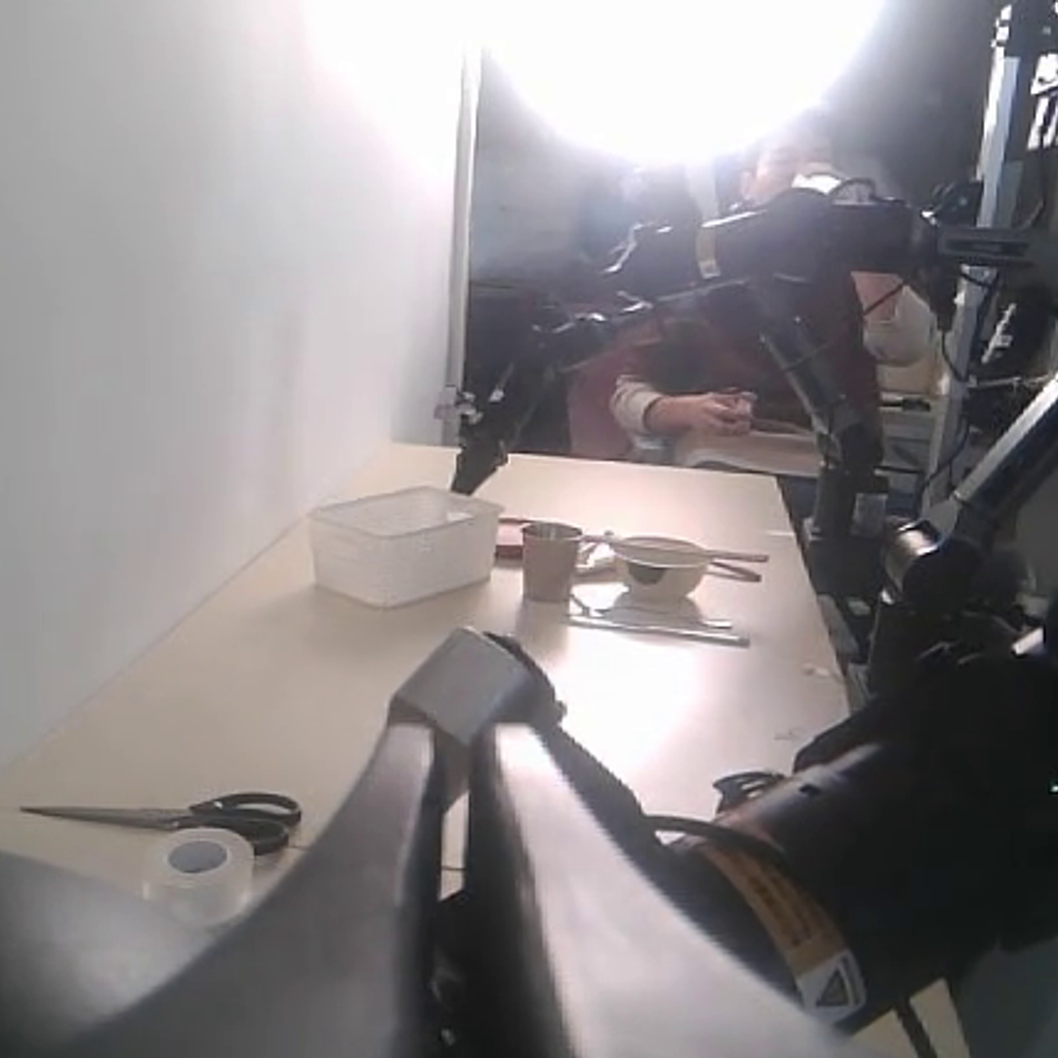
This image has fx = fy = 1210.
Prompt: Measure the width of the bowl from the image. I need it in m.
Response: 0.09m

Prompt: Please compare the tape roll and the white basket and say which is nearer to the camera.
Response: the tape roll

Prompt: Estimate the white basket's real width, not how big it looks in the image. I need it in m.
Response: 0.19m

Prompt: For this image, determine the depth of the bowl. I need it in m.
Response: 1.23m

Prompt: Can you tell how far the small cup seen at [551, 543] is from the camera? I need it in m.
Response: 1.21m

